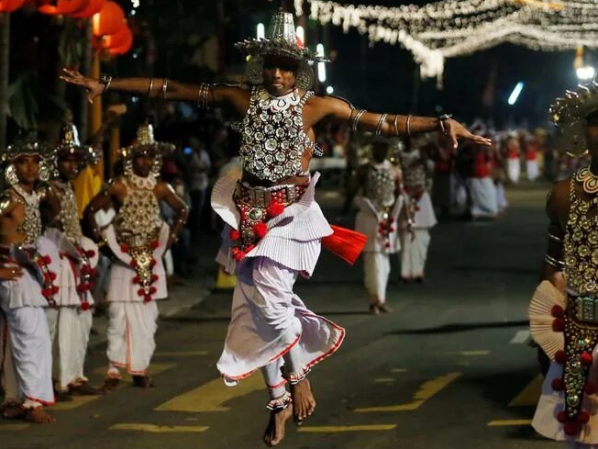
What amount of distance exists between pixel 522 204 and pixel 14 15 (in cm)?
2442

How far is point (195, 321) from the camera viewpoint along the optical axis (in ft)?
65.7

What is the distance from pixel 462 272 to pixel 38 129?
308 inches

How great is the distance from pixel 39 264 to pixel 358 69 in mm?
56430

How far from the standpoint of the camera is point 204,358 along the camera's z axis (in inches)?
645

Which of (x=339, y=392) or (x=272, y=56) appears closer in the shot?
(x=272, y=56)

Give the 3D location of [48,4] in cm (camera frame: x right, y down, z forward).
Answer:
(-281, -247, 1782)

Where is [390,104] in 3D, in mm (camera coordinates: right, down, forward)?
(3891, -5125, 68143)

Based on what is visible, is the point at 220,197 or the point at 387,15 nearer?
the point at 220,197

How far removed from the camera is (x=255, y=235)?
9614mm

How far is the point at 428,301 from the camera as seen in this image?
2139 cm

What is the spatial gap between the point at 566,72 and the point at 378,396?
57637mm

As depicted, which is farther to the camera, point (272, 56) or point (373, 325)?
point (373, 325)

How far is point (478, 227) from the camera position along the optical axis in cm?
3604

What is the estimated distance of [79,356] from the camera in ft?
46.8

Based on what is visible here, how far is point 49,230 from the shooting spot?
1352cm

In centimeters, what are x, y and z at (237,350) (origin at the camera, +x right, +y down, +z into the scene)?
(-37, 76, 963)

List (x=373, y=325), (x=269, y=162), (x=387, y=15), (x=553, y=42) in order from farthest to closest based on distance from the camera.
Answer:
(x=553, y=42) → (x=387, y=15) → (x=373, y=325) → (x=269, y=162)

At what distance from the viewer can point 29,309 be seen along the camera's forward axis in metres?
12.9

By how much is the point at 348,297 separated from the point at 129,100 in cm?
595

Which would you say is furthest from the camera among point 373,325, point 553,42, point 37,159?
point 553,42

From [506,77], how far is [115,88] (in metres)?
62.5

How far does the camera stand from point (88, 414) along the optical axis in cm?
1304
